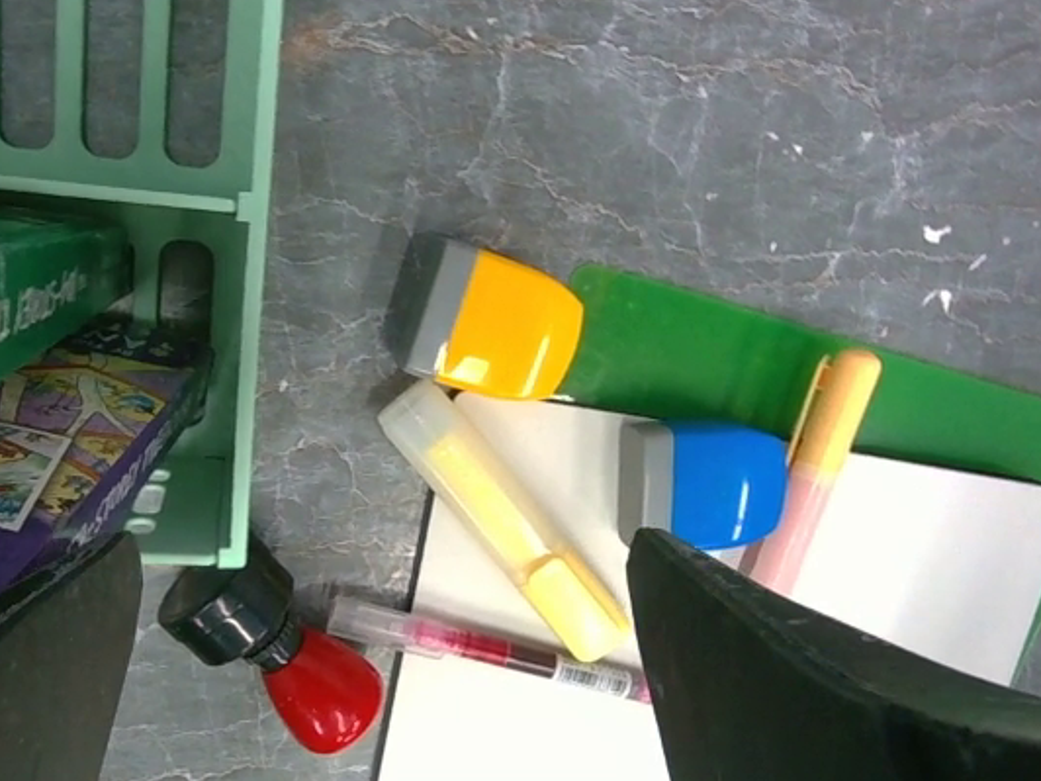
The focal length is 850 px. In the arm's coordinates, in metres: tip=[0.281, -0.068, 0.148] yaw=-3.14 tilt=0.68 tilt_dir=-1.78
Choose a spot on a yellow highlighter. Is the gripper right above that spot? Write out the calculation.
Yellow highlighter: at (431, 429)
Going straight down, the gripper lands at: (317, 414)
Error right in the image ~ 0.035 m
Error up in the image ~ -0.004 m
Image right, in the arm's axes = (cos(yaw), sin(yaw)) = (cos(-3.14), sin(-3.14)) = (-1.000, -0.002)
Image up, in the arm's axes = (-sin(yaw), cos(yaw)) = (0.002, -1.000)
Move = error right * image right + error up * image up = 0.035 * (-1.000, -0.002) + (-0.004) * (0.002, -1.000) = (-0.035, 0.004) m
New position = tip + move = (0.281, -0.068) + (-0.035, 0.004) = (0.246, -0.064) m
Distance to move = sqrt((-0.035)**2 + 0.004**2) = 0.035 m
Lined up (within 0.02 m)? 0.035 >= 0.02, so no
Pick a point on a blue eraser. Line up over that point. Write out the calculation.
Blue eraser: at (701, 468)
Going straight down, the gripper lands at: (317, 414)
Error right in the image ~ 0.122 m
Error up in the image ~ -0.016 m
Image right, in the arm's axes = (cos(yaw), sin(yaw)) = (cos(-3.14), sin(-3.14)) = (-1.000, -0.002)
Image up, in the arm's axes = (-sin(yaw), cos(yaw)) = (0.002, -1.000)
Move = error right * image right + error up * image up = 0.122 * (-1.000, -0.002) + (-0.016) * (0.002, -1.000) = (-0.122, 0.016) m
New position = tip + move = (0.281, -0.068) + (-0.122, 0.016) = (0.159, -0.052) m
Distance to move = sqrt((-0.122)**2 + 0.016**2) = 0.123 m
Already lined up (within 0.02 m)? 0.123 >= 0.02, so no
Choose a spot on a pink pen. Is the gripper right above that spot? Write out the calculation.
Pink pen: at (372, 625)
Going straight down, the gripper lands at: (317, 414)
Error right in the image ~ 0.017 m
Error up in the image ~ -0.074 m
Image right, in the arm's axes = (cos(yaw), sin(yaw)) = (cos(-3.14), sin(-3.14)) = (-1.000, -0.002)
Image up, in the arm's axes = (-sin(yaw), cos(yaw)) = (0.002, -1.000)
Move = error right * image right + error up * image up = 0.017 * (-1.000, -0.002) + (-0.074) * (0.002, -1.000) = (-0.017, 0.074) m
New position = tip + move = (0.281, -0.068) + (-0.017, 0.074) = (0.264, 0.006) m
Distance to move = sqrt((-0.017)**2 + 0.074**2) = 0.076 m
Lined up (within 0.02 m)? 0.076 >= 0.02, so no
